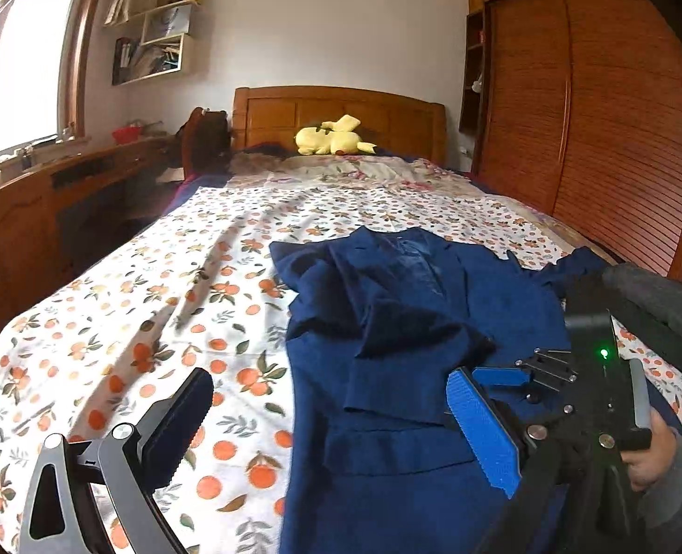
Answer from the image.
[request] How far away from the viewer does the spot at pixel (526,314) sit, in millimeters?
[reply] 390 mm
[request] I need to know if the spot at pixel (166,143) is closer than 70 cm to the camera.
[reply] nope
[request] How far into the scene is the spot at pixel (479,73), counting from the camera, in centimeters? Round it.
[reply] 157 cm
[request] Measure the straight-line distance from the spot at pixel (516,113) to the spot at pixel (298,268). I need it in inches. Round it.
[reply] 62 in
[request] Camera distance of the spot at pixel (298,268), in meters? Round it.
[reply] 0.40 m
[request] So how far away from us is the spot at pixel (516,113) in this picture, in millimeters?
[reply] 1182 mm
